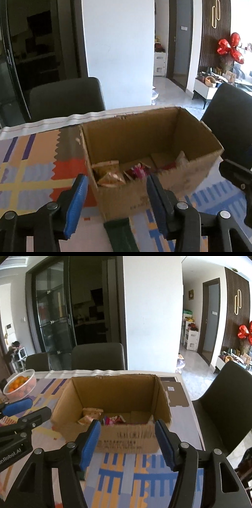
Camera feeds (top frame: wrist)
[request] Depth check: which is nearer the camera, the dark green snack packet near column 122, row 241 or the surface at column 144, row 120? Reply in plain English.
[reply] In this photo, of the dark green snack packet near column 122, row 241 and the surface at column 144, row 120, the one closer to the camera is the dark green snack packet near column 122, row 241.
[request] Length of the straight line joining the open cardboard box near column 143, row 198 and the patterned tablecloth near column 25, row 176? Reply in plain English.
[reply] As the crow flies, the open cardboard box near column 143, row 198 to the patterned tablecloth near column 25, row 176 is 33.7 cm.
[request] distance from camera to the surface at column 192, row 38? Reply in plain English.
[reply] From the viewpoint of this photo, the surface at column 192, row 38 is 212.3 cm away.
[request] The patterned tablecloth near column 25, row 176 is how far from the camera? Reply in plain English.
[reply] The patterned tablecloth near column 25, row 176 lies at roughly 34.4 cm from the camera.
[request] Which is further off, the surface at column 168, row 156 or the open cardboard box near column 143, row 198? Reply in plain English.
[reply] Between the surface at column 168, row 156 and the open cardboard box near column 143, row 198, the greater distance from the camera belongs to the surface at column 168, row 156.
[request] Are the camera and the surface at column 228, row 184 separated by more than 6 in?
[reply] Yep.
